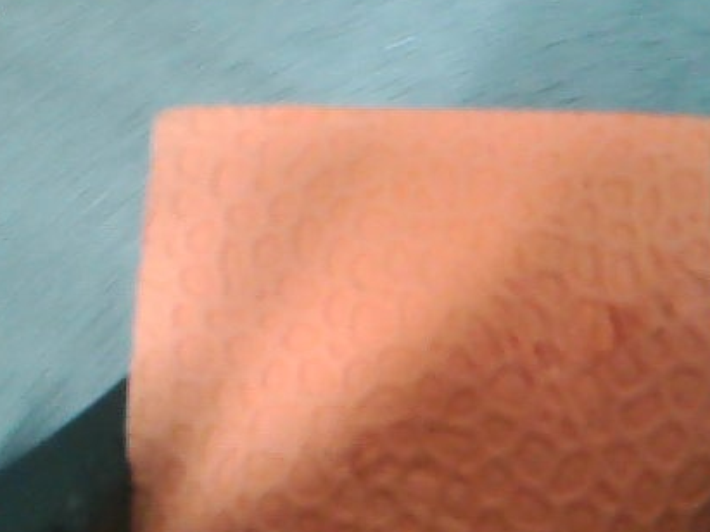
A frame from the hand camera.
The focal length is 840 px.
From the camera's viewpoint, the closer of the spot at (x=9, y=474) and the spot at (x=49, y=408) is the spot at (x=9, y=474).
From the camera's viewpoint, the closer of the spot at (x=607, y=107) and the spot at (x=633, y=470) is the spot at (x=633, y=470).
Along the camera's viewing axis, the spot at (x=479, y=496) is 8.2cm out.
